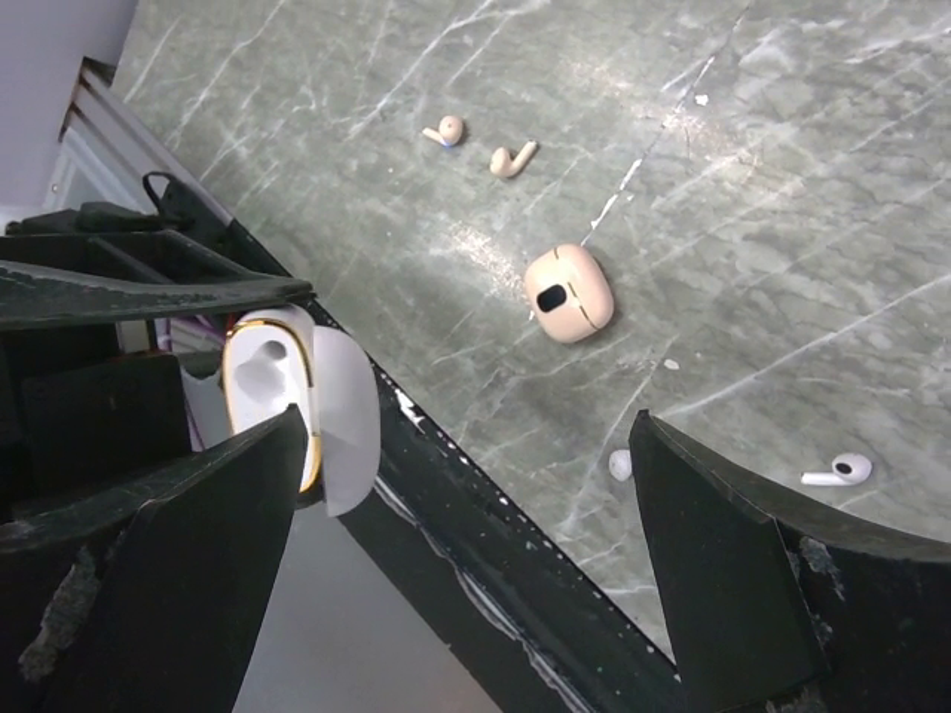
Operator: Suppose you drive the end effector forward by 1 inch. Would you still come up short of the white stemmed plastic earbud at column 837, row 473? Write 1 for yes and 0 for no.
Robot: 1
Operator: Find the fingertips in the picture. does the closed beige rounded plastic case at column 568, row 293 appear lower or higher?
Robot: The closed beige rounded plastic case at column 568, row 293 is higher in the picture.
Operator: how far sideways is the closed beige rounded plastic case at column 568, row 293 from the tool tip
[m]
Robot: Looks like 0.050 metres right.
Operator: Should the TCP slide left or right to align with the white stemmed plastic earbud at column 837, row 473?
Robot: From what I can see, right.
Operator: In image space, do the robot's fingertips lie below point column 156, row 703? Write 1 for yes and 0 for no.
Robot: 0.
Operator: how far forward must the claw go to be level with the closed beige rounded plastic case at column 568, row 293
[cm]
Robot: Estimated 15.5 centimetres.
